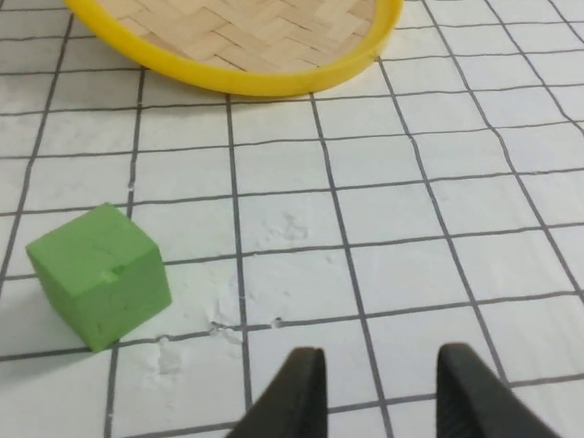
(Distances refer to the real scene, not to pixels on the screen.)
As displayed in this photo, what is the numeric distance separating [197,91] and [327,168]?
99 millimetres

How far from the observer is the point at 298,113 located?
37.0 centimetres

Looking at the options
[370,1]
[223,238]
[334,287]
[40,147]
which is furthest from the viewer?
[370,1]

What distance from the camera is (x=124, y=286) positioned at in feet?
0.81

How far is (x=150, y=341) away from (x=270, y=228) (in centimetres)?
7.6

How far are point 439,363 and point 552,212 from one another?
228 millimetres

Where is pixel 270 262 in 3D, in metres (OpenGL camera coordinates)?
(-0.009, -0.019, -0.289)

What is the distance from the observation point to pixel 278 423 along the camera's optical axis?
0.09m

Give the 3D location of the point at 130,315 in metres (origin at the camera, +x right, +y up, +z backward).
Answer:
(-0.061, -0.037, -0.259)

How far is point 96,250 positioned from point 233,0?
0.771 feet

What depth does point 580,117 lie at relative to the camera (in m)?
0.36

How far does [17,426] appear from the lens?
0.774 feet

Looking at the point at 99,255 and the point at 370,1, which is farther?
the point at 370,1

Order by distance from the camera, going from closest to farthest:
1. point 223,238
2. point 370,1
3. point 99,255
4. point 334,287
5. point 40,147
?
point 99,255 < point 334,287 < point 223,238 < point 40,147 < point 370,1

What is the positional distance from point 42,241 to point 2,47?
0.713 feet

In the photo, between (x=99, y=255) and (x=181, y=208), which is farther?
(x=181, y=208)

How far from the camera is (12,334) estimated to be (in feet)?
0.87

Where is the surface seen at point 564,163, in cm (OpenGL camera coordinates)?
(14.3, 2.9, -33.6)

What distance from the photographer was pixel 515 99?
1.243 ft

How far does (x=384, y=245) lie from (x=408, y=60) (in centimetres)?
16.3

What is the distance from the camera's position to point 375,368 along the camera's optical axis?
24.9cm

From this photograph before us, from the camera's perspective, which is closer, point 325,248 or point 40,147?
point 325,248

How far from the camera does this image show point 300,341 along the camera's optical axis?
25.9cm
